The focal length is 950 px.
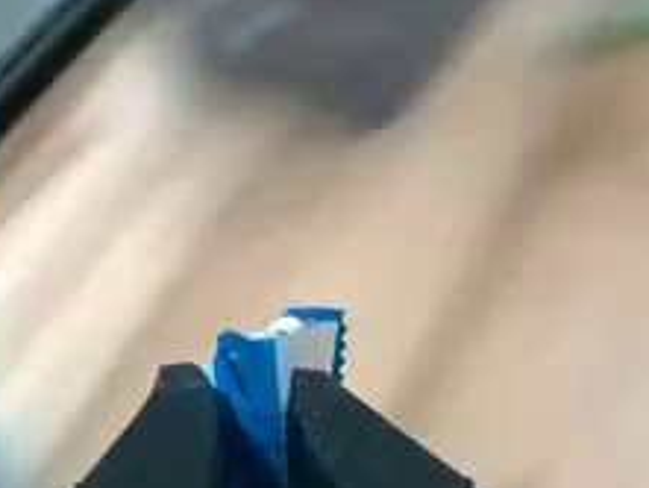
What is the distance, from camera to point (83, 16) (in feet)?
1.53

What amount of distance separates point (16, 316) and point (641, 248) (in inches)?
9.21

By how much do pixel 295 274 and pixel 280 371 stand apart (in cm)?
26.0

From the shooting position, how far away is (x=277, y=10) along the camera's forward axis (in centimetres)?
45.2

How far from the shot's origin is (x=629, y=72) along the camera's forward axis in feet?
1.33

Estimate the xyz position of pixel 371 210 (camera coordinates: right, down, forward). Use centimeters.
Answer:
(1.6, -1.3, 37.9)

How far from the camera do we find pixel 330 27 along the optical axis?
1.429 ft

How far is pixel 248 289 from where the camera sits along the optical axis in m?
0.36

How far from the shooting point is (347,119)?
1.328 ft

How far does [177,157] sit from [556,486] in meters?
0.21

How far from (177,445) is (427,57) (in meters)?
0.35

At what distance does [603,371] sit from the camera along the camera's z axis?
324 millimetres

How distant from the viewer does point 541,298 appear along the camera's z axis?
344 mm

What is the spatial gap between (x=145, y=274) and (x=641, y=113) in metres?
0.20

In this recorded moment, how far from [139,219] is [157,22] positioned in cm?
13.0

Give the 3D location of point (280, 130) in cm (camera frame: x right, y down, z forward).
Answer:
(-2.1, -4.9, 41.5)

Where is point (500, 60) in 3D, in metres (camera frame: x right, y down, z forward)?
(0.071, -0.077, 0.419)

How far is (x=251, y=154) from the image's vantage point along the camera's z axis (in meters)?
0.41
